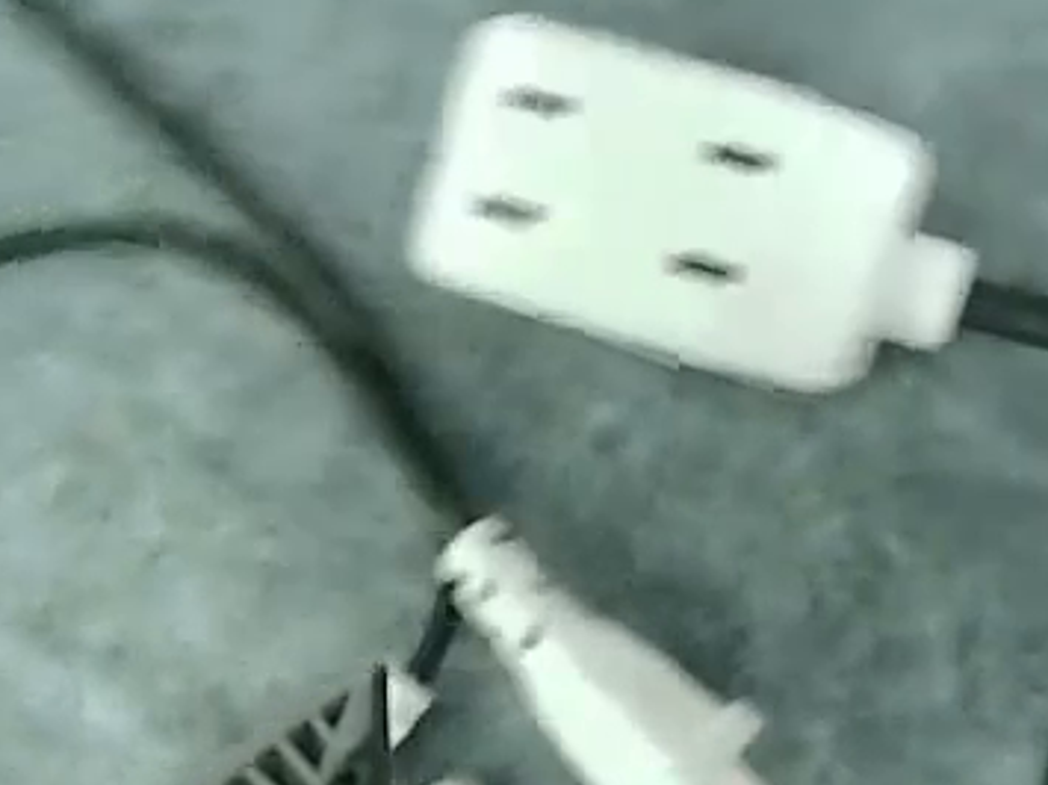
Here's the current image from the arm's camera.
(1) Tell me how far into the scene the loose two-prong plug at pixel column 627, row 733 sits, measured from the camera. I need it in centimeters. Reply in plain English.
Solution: The loose two-prong plug at pixel column 627, row 733 sits 14.0 cm from the camera.
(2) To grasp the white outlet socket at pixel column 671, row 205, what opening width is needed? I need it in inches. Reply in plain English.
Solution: For the white outlet socket at pixel column 671, row 205, the width is 1.2 in.
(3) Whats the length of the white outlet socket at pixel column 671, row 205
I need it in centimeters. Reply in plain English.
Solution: Physically, the white outlet socket at pixel column 671, row 205 is about 5.9 cm in length.
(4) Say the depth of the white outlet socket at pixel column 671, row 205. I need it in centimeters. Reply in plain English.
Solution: In camera coordinates, the white outlet socket at pixel column 671, row 205 has a depth of 13.9 cm.
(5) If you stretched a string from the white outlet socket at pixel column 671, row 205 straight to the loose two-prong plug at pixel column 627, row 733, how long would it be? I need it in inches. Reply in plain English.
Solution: The white outlet socket at pixel column 671, row 205 and the loose two-prong plug at pixel column 627, row 733 sit about 2.2 in from each other.
